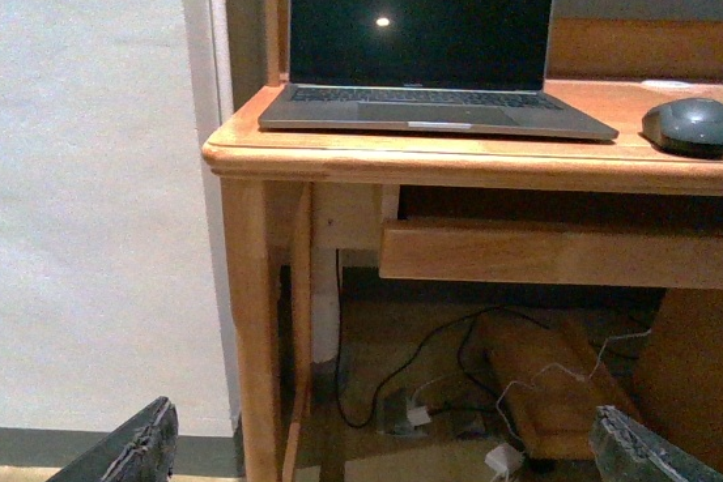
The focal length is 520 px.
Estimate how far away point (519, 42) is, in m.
0.59
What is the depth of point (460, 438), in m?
1.14
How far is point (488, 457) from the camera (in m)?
1.07
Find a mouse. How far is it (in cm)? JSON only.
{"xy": [696, 128], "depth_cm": 40.2}
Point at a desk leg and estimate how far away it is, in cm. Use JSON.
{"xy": [249, 267], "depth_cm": 46.1}
